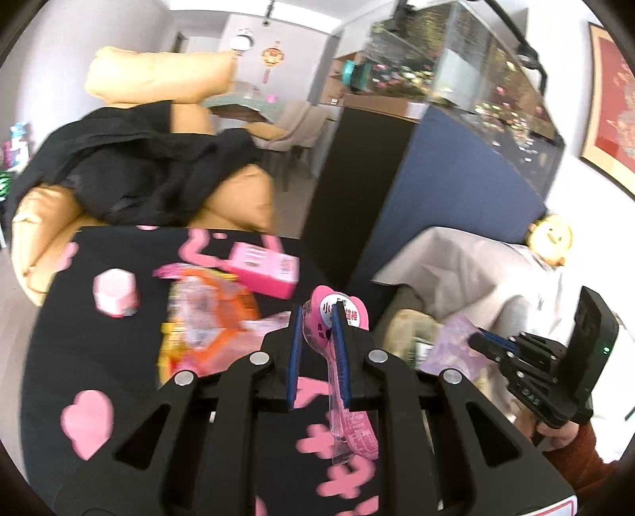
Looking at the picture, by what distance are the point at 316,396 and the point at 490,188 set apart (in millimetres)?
725

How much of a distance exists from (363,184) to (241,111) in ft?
6.817

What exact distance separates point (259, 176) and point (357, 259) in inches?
12.90

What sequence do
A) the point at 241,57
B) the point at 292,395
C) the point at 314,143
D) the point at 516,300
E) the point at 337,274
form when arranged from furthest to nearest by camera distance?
the point at 241,57
the point at 314,143
the point at 337,274
the point at 516,300
the point at 292,395

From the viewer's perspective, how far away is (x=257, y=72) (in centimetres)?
322.1

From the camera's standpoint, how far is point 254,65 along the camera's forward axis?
3123 millimetres

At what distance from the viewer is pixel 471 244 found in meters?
0.509

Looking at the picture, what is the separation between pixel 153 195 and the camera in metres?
0.453

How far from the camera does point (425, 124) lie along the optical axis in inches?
16.67

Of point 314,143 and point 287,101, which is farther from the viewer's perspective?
point 314,143

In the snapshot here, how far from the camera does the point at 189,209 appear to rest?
1.795 feet

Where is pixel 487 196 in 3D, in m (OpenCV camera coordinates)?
(0.532, -0.177, 0.601)

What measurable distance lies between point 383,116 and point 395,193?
21.8 cm

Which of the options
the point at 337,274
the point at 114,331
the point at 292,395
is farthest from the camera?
the point at 337,274

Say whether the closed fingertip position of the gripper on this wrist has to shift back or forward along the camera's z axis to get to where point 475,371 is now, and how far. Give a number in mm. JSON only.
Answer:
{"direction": "forward", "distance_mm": 72}

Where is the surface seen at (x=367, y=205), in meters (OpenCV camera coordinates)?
(0.133, -0.123, 0.603)

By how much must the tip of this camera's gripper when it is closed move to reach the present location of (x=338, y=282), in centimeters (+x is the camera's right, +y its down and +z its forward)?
(7.0, 5.1, 58.6)

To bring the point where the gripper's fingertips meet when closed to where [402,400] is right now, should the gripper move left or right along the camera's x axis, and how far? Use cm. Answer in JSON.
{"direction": "right", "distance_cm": 2.4}

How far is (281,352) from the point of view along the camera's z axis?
0.086 meters

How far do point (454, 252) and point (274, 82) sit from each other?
424.7 cm

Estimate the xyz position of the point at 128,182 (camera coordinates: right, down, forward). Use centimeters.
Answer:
(-43.0, -16.4, 42.5)

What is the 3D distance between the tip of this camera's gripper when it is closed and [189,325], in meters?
0.161

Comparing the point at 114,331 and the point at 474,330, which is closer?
the point at 474,330

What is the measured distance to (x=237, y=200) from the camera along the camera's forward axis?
0.556 meters

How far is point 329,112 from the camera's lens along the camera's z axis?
260.1cm

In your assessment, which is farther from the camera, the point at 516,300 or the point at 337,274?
the point at 337,274

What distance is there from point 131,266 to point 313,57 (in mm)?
4543
